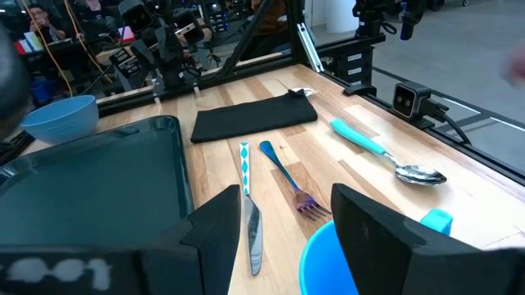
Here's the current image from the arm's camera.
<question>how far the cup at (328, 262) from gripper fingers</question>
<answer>I'd put it at 8.9 cm.</answer>
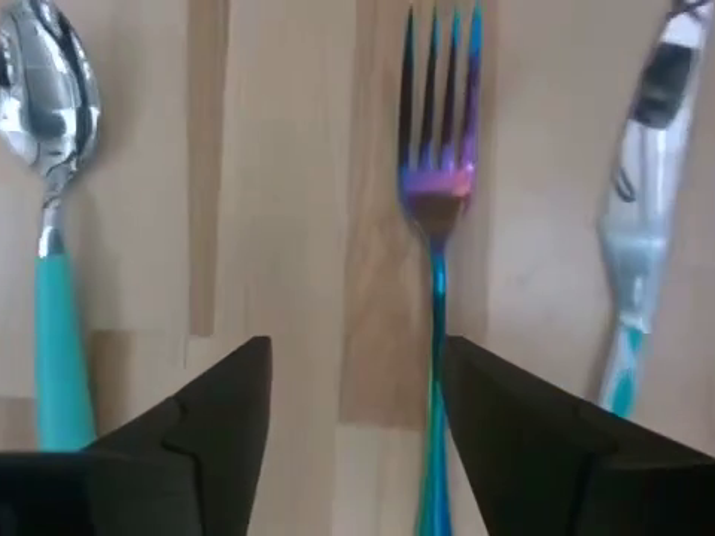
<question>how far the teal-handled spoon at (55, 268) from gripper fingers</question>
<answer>I'd put it at 11.0 cm.</answer>
